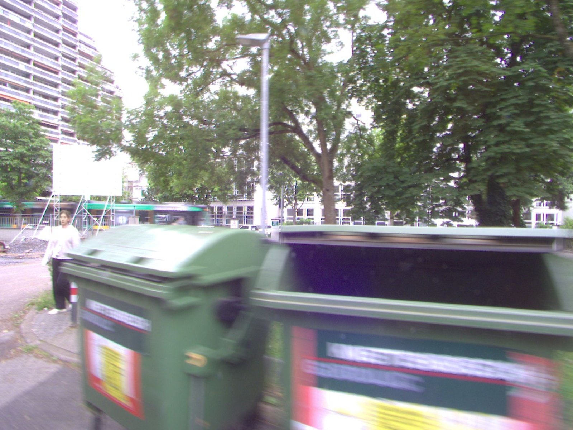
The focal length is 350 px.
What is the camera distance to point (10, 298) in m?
7.09

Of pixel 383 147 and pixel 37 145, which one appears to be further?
pixel 37 145

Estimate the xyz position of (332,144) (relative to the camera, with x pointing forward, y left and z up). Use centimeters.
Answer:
(1198, -157, 229)

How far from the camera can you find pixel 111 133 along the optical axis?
8.28m

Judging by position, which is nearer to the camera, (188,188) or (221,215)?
(188,188)

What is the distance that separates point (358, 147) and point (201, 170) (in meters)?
9.52

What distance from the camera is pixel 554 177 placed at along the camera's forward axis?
609 inches

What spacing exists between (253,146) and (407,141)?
680 centimetres

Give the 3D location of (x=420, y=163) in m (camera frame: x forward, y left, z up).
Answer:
(18.18, -6.87, 2.54)

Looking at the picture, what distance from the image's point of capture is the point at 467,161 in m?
15.9

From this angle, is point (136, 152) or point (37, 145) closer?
point (136, 152)

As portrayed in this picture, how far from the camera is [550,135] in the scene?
45.6ft

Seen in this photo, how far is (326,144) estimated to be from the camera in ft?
41.3

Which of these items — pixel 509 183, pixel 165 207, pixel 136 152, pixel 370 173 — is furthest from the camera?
pixel 165 207

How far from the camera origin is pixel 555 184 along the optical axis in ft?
62.1

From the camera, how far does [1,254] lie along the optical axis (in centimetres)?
1607

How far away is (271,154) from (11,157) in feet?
78.6

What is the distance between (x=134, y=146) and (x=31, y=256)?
10.1 metres

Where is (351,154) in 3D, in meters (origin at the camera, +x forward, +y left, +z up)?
(18.97, -3.49, 3.09)

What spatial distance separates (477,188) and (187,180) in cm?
1135

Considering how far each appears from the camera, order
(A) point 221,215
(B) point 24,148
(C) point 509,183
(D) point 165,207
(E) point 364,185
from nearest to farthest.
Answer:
(C) point 509,183 → (E) point 364,185 → (B) point 24,148 → (D) point 165,207 → (A) point 221,215

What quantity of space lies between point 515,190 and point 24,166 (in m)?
33.2

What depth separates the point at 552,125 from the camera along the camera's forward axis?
12.3 m
